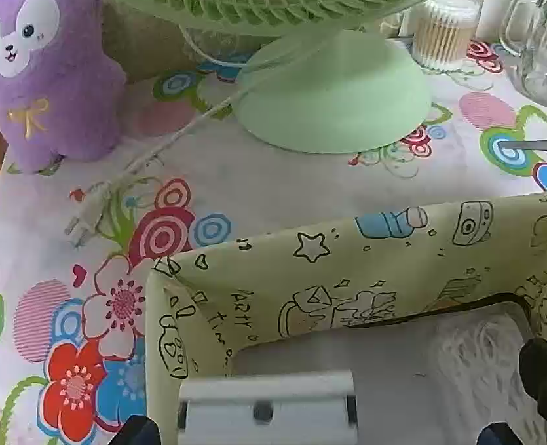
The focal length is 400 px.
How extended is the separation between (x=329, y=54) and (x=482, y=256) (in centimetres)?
21.0

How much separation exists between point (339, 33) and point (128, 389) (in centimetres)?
29.2

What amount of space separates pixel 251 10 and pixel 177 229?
0.157 metres

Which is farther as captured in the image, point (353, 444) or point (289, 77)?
point (289, 77)

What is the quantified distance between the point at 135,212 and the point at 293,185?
121 millimetres

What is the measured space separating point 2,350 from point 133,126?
0.226 meters

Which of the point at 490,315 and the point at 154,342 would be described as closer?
the point at 154,342

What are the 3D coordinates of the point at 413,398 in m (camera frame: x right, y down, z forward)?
(0.074, 0.091, 0.188)

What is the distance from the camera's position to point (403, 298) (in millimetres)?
182

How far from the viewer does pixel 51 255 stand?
0.289 metres

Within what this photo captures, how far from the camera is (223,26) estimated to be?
8.23 inches

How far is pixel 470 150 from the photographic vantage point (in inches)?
11.50

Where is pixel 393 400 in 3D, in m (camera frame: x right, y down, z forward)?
(0.063, 0.092, 0.189)

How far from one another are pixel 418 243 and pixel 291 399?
0.298ft

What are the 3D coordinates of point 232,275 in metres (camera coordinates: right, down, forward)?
(-0.016, 0.020, 0.154)

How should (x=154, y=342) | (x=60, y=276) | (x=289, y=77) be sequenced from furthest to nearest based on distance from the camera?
(x=289, y=77)
(x=60, y=276)
(x=154, y=342)

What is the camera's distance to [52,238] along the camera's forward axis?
29.8cm

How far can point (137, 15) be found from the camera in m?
0.345

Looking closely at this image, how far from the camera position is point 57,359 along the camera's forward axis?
238 mm

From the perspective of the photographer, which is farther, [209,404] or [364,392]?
[364,392]

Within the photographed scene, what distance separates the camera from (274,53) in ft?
1.149

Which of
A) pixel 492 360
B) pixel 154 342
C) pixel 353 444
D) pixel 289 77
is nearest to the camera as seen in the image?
pixel 353 444

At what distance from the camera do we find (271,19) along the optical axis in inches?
8.01
